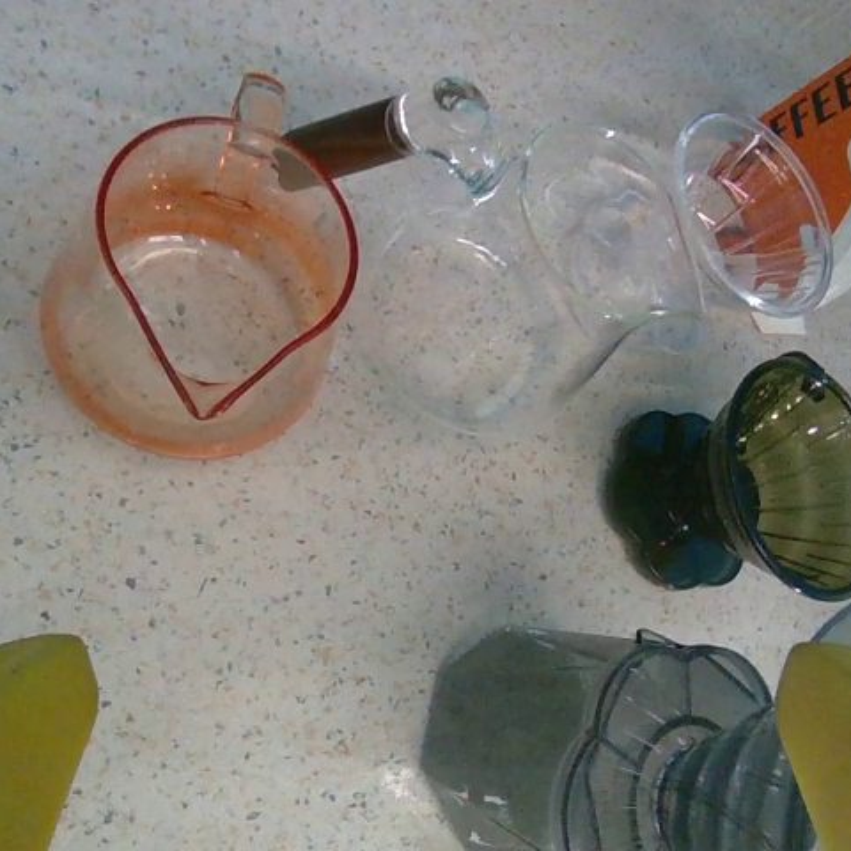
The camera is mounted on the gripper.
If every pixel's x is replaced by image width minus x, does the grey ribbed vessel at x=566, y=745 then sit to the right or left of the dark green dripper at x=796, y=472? right
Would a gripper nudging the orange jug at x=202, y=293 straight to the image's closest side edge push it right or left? left
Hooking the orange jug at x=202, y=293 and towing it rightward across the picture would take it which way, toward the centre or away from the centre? toward the centre
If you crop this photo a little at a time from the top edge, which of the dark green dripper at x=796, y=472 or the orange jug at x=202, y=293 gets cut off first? the orange jug
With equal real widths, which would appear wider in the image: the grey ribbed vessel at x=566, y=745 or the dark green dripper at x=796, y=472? the grey ribbed vessel
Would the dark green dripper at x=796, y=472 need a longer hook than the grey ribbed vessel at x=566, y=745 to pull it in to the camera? yes
